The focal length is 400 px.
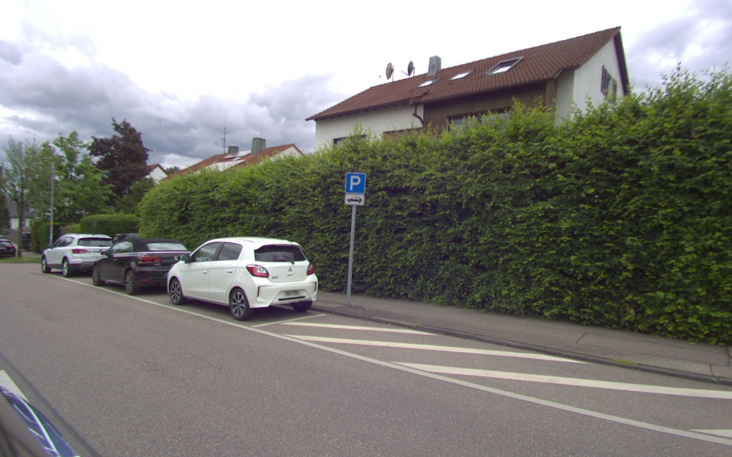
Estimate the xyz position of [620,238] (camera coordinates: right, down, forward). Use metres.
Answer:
(4.23, 0.16, 6.79)

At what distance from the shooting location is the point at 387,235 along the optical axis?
9650mm

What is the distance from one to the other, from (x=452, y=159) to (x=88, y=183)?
36574 mm

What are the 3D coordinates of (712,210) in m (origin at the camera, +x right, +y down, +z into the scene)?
(5.06, -0.26, 5.97)

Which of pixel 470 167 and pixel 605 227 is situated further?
pixel 470 167

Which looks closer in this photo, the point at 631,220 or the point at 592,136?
the point at 631,220

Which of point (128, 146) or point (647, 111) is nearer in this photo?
point (647, 111)

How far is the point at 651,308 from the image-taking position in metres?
6.35

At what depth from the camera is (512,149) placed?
8.35m

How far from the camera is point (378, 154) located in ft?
33.5

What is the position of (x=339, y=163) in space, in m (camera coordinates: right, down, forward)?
(-0.72, -1.70, 10.88)

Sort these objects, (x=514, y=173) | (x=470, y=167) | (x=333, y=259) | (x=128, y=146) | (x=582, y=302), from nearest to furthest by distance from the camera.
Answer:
1. (x=582, y=302)
2. (x=514, y=173)
3. (x=470, y=167)
4. (x=333, y=259)
5. (x=128, y=146)

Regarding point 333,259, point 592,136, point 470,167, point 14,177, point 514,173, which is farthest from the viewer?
point 14,177

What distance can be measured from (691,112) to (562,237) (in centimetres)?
268

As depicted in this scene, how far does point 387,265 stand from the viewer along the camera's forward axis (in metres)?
9.64

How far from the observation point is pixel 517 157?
7.95 meters

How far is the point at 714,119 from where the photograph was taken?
6.33 m

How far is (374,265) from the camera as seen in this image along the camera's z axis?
9.82 m

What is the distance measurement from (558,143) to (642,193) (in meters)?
1.97

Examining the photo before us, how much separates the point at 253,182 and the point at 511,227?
9.02 m

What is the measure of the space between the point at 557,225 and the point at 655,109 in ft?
8.03

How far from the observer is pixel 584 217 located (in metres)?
7.09

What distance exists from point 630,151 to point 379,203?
5.25m
